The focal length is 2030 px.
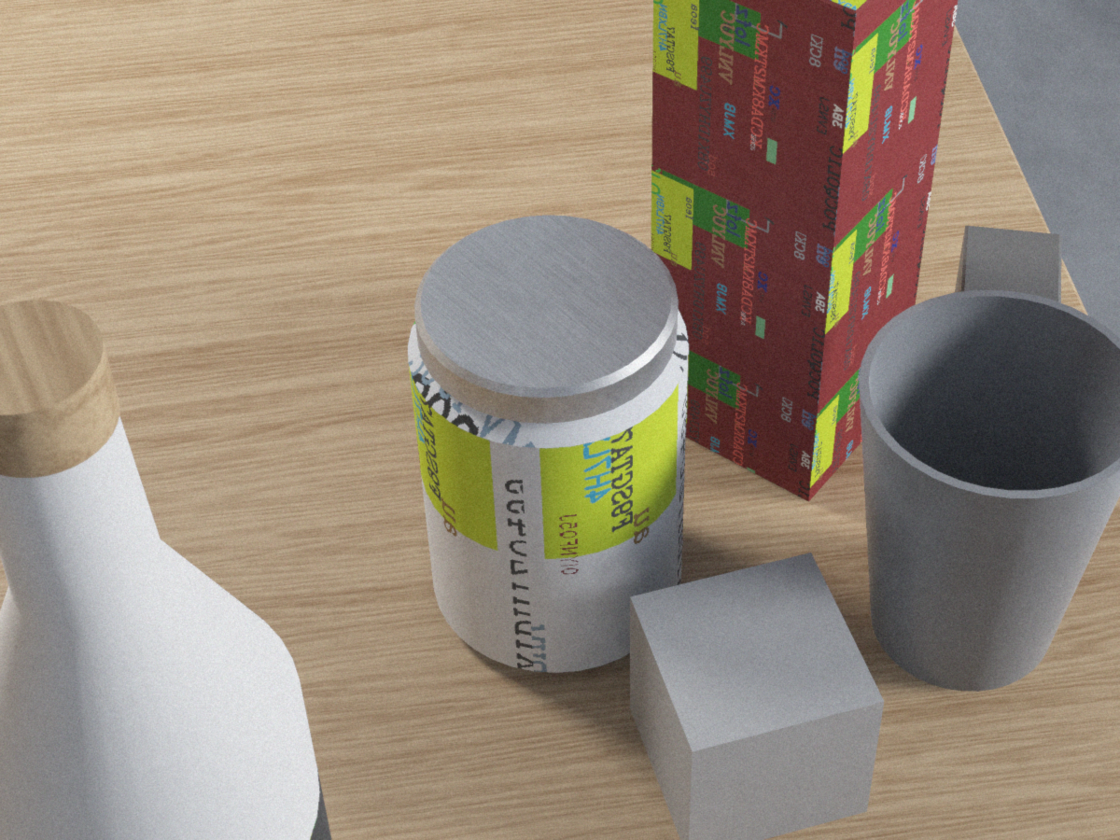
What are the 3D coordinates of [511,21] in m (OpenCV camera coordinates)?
(-0.023, -0.186, 0.949)

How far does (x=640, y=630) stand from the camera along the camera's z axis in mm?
632

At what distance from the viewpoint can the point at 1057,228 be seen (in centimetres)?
179.0

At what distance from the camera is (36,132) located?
2.955ft

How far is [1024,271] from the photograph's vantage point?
2.444 ft

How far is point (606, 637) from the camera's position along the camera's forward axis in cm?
67.6

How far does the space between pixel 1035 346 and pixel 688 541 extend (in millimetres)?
147

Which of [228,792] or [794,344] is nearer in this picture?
[228,792]

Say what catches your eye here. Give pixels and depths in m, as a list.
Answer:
- jar (550, 437): 0.603 m
- cup (991, 426): 0.682 m

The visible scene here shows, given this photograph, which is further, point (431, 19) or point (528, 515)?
point (431, 19)

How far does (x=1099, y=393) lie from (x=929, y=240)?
0.20 m

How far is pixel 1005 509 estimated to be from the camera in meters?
0.59

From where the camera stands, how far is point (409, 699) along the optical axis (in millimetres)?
686

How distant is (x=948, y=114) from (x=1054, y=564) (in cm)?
32.4

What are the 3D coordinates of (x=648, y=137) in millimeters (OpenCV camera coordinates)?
(39, -123, 887)

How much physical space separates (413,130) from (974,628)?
370 mm

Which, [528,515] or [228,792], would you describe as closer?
[228,792]

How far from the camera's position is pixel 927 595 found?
64.5 centimetres
